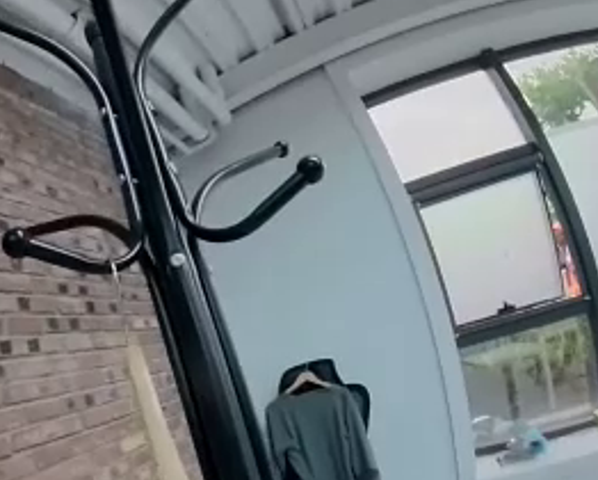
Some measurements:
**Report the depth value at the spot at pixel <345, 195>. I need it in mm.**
2028

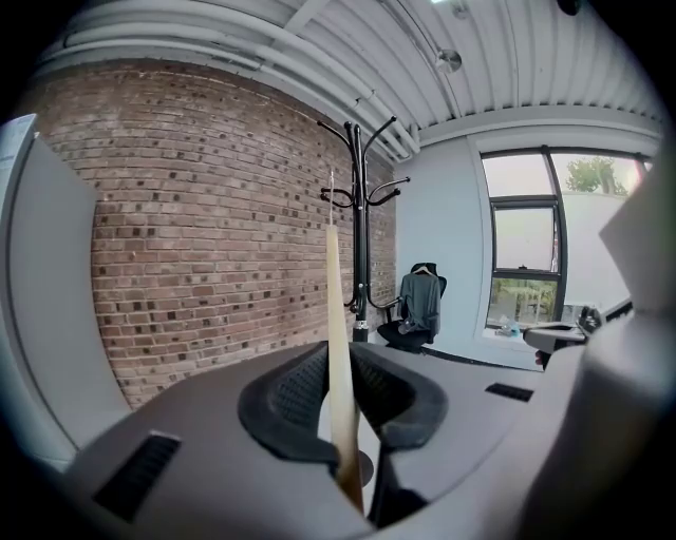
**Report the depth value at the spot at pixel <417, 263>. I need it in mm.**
1917

